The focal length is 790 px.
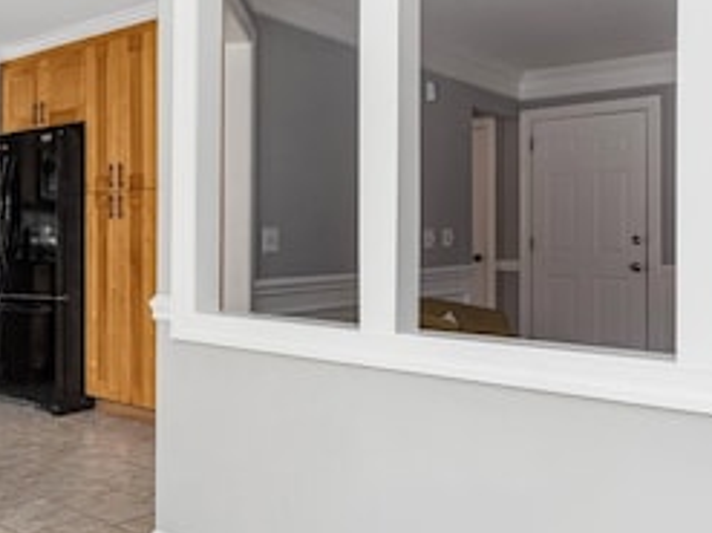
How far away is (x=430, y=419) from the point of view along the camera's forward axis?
2165 mm

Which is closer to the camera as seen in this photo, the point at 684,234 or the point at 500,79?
the point at 684,234

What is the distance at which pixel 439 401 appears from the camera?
2150 millimetres

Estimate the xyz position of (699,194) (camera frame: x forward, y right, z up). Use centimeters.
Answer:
(181, 65, 15)

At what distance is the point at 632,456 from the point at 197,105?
1.57 metres

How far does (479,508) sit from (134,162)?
3.31m

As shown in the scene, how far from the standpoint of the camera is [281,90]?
434 cm

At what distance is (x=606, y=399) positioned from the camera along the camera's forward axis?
6.32 feet

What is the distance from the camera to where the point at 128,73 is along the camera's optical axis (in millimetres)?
4696

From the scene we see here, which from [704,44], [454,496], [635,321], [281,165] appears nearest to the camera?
[704,44]

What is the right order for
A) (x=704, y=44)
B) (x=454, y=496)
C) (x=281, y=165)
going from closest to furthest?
1. (x=704, y=44)
2. (x=454, y=496)
3. (x=281, y=165)

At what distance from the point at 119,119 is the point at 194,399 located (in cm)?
267

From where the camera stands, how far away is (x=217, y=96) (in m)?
2.60

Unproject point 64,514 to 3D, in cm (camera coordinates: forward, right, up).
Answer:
(309, -119, -102)

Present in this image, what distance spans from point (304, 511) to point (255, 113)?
91.6 inches

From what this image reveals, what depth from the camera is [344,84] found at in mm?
4916

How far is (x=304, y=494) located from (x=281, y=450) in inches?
5.5

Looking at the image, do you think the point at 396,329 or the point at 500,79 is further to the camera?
the point at 500,79

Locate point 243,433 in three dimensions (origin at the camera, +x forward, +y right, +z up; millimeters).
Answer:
(2518, -372, -529)

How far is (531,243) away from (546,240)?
0.39 ft

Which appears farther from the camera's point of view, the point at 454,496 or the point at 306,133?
the point at 306,133

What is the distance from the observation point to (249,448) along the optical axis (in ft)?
8.22

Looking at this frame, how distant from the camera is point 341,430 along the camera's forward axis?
232cm
